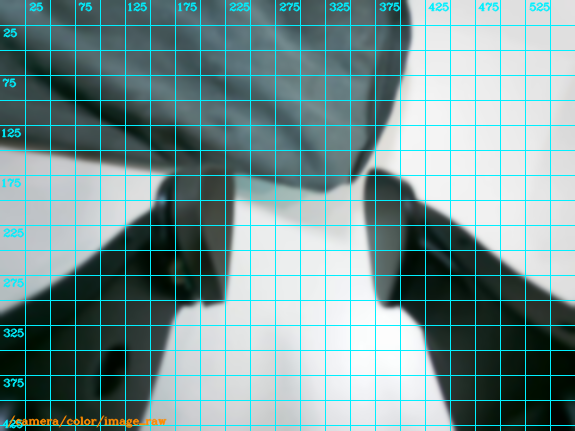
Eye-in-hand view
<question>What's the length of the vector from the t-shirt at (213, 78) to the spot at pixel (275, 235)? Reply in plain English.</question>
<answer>Estimated: 9.3 cm.</answer>
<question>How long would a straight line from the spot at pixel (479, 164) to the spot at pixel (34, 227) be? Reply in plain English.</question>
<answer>Close to 27.6 cm.</answer>
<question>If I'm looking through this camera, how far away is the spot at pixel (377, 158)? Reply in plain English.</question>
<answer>I'd say 21.3 cm.</answer>
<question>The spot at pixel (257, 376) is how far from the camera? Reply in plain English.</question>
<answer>Its depth is about 19.4 cm.</answer>
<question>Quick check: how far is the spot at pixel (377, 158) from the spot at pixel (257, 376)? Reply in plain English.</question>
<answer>Roughly 15.4 cm in a straight line.</answer>
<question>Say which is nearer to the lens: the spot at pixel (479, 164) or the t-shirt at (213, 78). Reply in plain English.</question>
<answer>It looks like the t-shirt at (213, 78) is nearer.</answer>
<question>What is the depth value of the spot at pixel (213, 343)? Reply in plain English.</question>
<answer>Estimated at 18.9 cm.</answer>
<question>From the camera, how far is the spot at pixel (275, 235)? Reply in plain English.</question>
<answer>Looks like 19.7 cm.</answer>
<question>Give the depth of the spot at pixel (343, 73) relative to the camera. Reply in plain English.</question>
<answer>It's about 18.9 cm away.</answer>
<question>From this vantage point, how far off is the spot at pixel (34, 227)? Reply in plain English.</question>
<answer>Maybe 17.0 cm.</answer>
